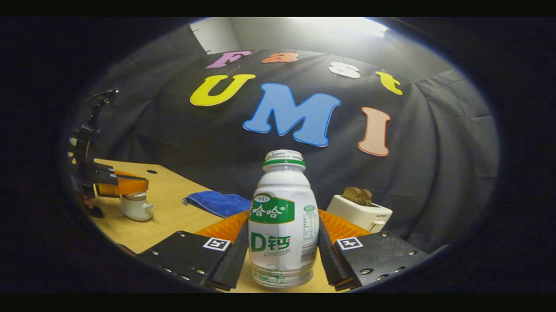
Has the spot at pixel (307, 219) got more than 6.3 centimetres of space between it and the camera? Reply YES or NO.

YES

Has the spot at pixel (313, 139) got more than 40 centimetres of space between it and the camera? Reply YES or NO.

YES

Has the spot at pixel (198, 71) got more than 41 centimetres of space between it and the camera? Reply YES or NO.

YES

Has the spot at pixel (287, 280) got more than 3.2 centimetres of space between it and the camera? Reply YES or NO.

YES

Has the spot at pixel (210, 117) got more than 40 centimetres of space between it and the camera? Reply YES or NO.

YES

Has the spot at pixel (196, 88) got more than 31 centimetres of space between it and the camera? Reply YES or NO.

YES

